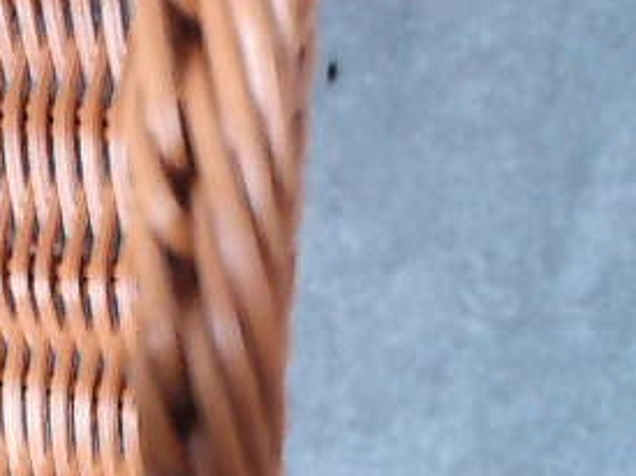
Operator: How far off is the spot at pixel (230,306) from whoever took this picture? Report lengths in inches. No need to be exact. Tell me briefly.
Robot: I'd say 3 in.
Operator: Check whether the distance from the camera to the spot at pixel (378,428) exceeds 4 in.
Robot: Yes.
Operator: Guess how far the spot at pixel (100,292) is from the lens. Report lengths in inches. No need to be exact. Tell me briefly.
Robot: Somewhere near 7 in.
Operator: Say the depth of the spot at pixel (625,68). Report lengths in inches. No need to be exact. Tell me briefly.
Robot: Approximately 9 in.
Operator: Would you say the spot at pixel (52,373) sits under 3 in away from the camera?
Robot: No.
Operator: Checking: how far is the spot at pixel (491,333) from my camera right now? Report lengths in inches. No need to be exact. Tell me briefly.
Robot: The spot at pixel (491,333) sits about 9 in away.
Operator: How far is the spot at pixel (63,10) from where the picture was taken? Report lengths in inches. No need to be exact. Tell me briefly.
Robot: 7 in or so.
Operator: So how far is the spot at pixel (100,292) from the spot at pixel (63,10)? Report lengths in inches. No need to be exact. Tell me briefly.
Robot: ~2 in
